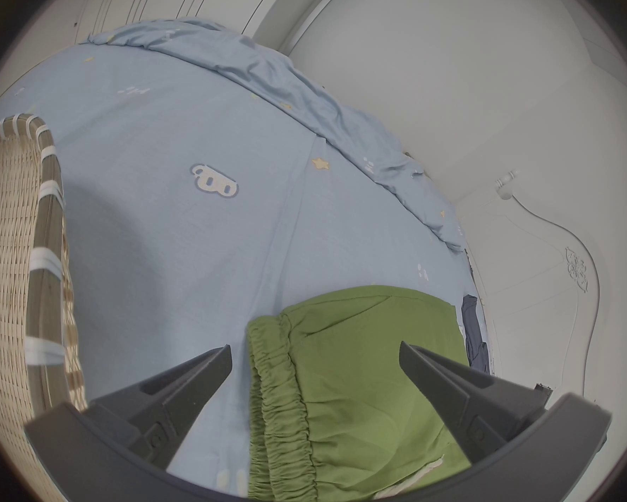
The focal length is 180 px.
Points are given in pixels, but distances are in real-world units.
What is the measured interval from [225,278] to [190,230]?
0.048 metres

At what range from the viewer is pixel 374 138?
442 mm

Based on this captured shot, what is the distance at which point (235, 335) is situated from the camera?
0.115m

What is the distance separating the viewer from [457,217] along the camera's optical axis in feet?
3.456

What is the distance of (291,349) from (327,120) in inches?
17.59

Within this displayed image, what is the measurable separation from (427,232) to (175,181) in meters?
0.643

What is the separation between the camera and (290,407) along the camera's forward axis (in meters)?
0.093

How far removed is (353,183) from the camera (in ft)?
1.127

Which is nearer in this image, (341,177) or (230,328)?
(230,328)

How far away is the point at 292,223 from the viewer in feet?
0.645

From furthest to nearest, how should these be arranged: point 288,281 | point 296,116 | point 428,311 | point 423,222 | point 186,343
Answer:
1. point 423,222
2. point 296,116
3. point 428,311
4. point 288,281
5. point 186,343

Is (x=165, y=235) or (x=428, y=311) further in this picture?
(x=428, y=311)

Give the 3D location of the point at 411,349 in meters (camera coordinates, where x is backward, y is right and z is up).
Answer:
(-0.080, 0.051, -0.051)

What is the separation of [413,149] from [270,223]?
159.6cm

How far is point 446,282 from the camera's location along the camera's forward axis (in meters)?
0.444

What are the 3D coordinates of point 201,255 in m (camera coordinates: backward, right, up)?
(-0.127, -0.085, -0.003)

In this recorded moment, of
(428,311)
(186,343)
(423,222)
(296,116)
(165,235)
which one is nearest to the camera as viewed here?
(186,343)

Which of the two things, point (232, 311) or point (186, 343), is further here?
point (232, 311)

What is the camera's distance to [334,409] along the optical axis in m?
0.104

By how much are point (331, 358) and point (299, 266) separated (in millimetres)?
88

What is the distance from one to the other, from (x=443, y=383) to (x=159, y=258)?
176mm

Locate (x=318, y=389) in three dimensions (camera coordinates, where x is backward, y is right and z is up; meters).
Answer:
(-0.112, 0.003, -0.099)

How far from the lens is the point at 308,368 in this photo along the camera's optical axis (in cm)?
11.8
